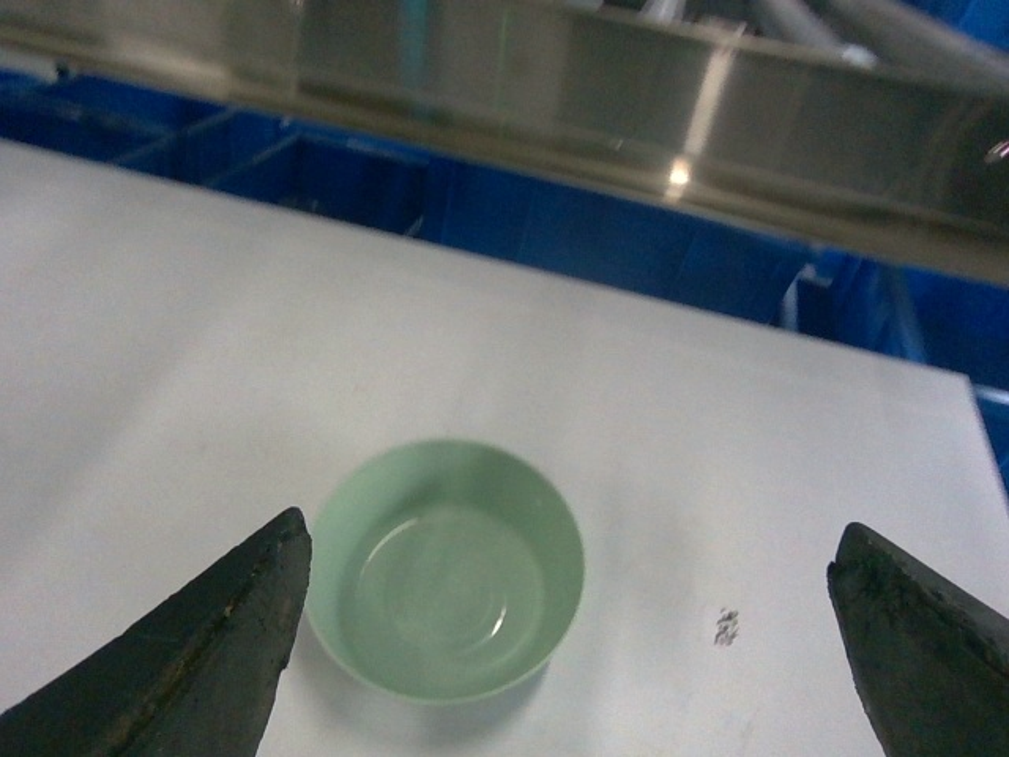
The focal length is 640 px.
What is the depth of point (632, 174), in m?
0.409
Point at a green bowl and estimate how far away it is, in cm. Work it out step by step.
Pixel: (445, 570)
Edge pixels: (435, 703), (459, 441)
Apparent size = sqrt((459 - 435)**2 + (703 - 441)**2) = 263 px
True size ~ 11.8 cm
Depth = focal length * true size / apparent size = 640 * 11.8 / 263 = 28.7 cm
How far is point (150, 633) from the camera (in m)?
0.072
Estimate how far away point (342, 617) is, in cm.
28.5
